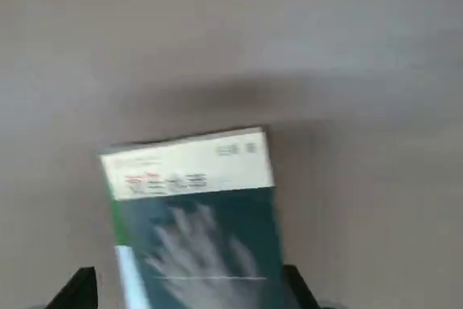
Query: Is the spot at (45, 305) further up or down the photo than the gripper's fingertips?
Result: Down.
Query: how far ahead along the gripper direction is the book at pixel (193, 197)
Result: About 149mm.
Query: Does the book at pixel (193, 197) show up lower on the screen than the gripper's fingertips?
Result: No.
